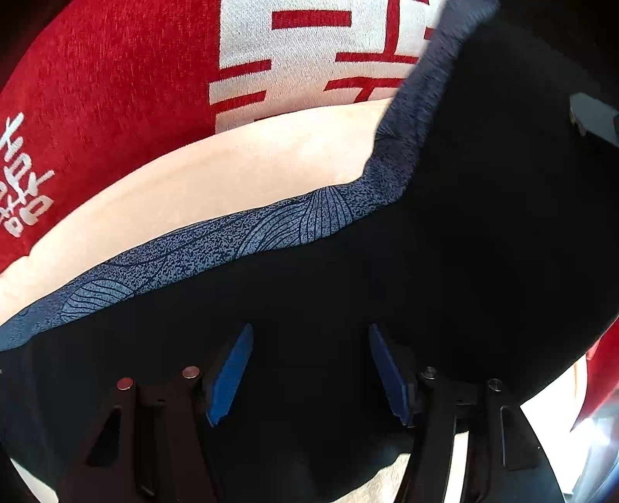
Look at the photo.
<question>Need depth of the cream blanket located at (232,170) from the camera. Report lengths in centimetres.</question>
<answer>Around 17.3 cm.</answer>
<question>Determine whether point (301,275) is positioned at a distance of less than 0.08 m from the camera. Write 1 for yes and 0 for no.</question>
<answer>0</answer>
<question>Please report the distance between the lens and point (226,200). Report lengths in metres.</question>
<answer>Around 0.162 m.</answer>
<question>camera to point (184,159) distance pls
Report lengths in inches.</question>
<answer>Around 7.0 in.</answer>
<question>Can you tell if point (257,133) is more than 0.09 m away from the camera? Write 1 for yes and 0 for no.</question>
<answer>1</answer>
